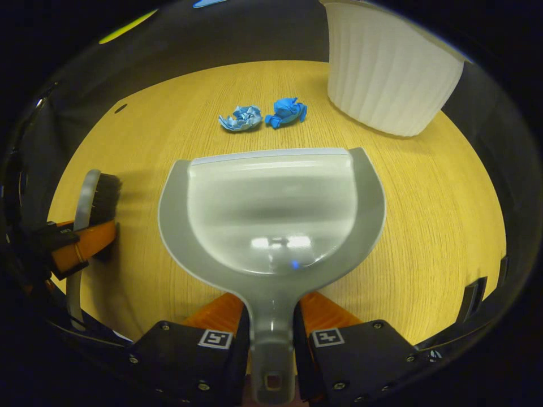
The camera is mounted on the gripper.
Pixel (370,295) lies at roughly 5.4 inches from the camera.
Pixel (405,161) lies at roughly 8.1 inches from the camera.
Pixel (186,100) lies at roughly 11.7 inches from the camera.
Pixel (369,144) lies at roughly 8.6 inches from the camera.
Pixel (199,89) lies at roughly 12.5 inches from the camera.
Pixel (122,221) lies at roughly 7.4 inches from the camera.
